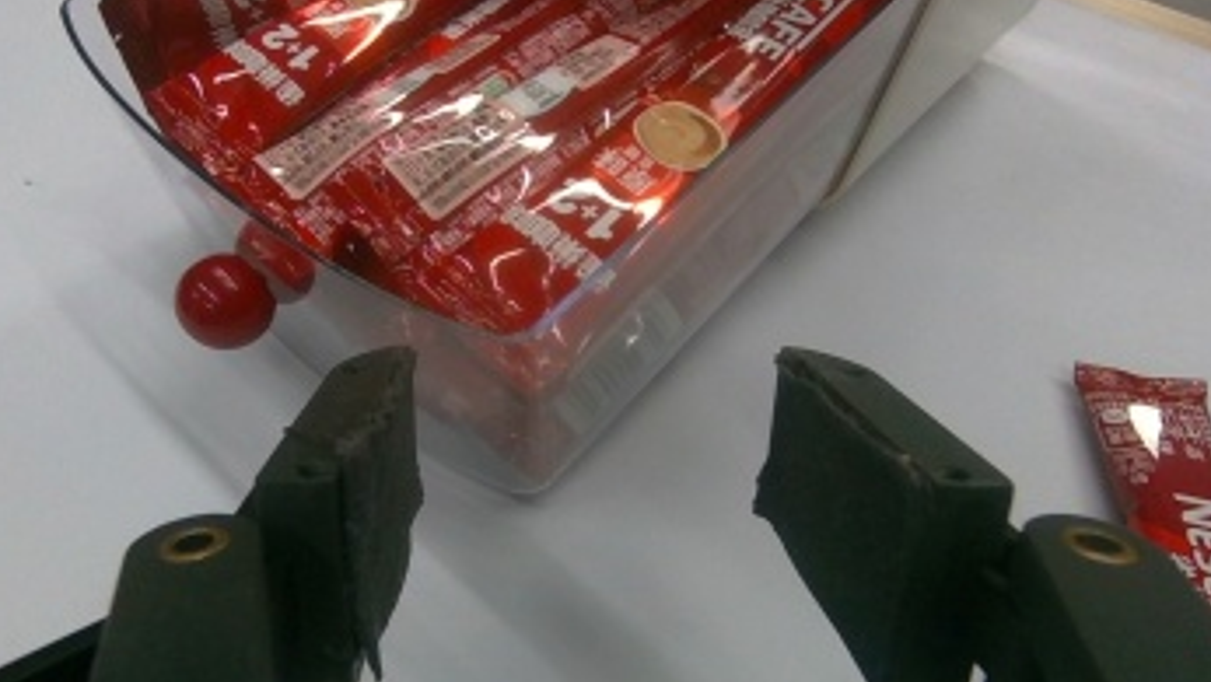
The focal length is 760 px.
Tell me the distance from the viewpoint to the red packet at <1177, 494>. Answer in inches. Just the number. 5.8
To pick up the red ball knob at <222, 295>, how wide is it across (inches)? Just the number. 0.6
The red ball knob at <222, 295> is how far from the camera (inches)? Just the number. 5.1
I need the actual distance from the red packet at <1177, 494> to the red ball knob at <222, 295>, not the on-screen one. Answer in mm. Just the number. 185
